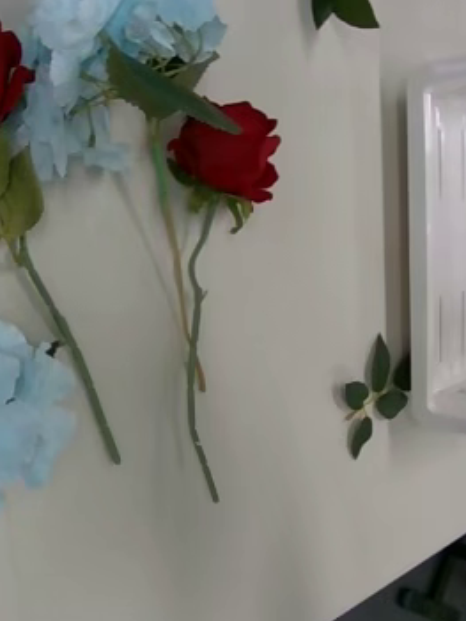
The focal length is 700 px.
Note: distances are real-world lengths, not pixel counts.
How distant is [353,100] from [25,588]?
507 mm

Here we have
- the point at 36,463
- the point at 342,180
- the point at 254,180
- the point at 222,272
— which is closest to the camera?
the point at 36,463

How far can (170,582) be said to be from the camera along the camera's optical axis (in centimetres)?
55.1

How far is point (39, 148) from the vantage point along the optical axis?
0.41 m

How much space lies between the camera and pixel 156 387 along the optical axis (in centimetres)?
53.1

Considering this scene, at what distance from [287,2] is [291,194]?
0.517 feet

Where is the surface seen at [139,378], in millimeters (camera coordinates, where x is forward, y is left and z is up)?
(519, 70, -52)

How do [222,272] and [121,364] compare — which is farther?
[222,272]

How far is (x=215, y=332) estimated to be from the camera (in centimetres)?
56.9

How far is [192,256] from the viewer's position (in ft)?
1.80

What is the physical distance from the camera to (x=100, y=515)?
50.2 cm

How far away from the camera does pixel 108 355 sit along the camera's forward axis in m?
0.50

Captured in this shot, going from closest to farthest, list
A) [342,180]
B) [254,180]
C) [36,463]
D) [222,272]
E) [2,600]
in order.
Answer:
[36,463] → [2,600] → [254,180] → [222,272] → [342,180]

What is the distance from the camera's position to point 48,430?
37.4 centimetres

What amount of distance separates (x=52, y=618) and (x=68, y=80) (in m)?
0.36

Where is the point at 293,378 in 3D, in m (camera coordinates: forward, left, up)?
(0.634, -0.055, -0.063)

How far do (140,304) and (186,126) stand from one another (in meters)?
0.13

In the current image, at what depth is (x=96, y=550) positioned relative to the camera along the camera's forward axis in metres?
0.50

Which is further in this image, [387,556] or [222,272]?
[387,556]

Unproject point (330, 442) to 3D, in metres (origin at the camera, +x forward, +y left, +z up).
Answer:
(0.679, -0.096, -0.131)

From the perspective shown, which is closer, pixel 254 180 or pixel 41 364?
pixel 41 364

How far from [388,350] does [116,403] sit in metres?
0.34

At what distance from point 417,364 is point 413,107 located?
0.828 ft
